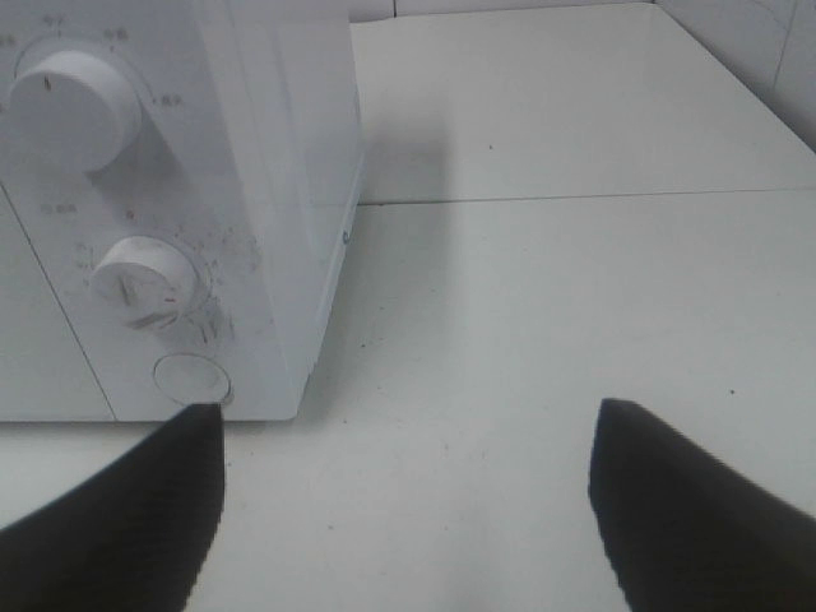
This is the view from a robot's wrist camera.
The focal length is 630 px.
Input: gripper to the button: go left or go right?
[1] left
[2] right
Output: 1
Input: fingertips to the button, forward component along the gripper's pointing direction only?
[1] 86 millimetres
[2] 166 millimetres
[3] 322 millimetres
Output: 2
